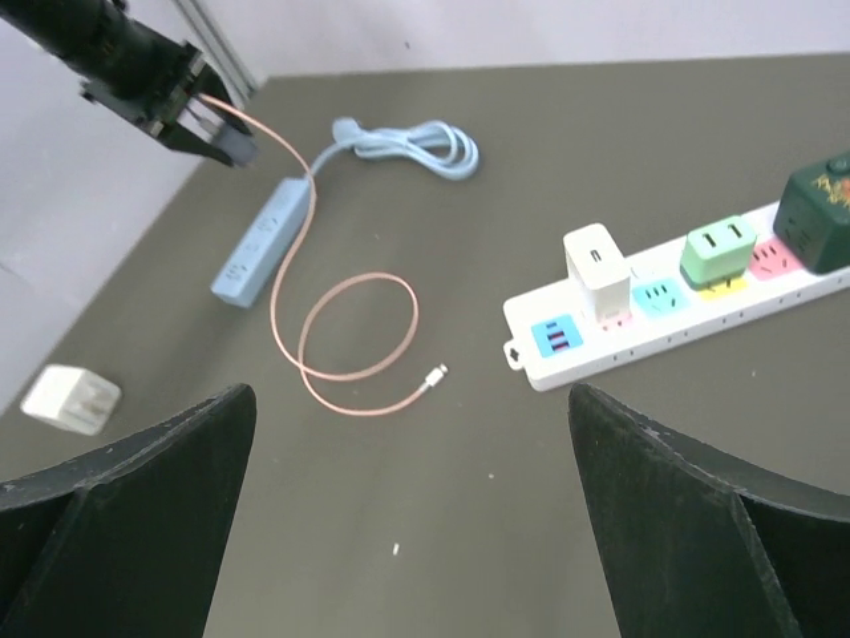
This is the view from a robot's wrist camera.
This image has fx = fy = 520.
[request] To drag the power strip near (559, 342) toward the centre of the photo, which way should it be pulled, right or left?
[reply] left
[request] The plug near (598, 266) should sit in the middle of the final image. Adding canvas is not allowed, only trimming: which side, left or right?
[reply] left
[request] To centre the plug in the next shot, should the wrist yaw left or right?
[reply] right
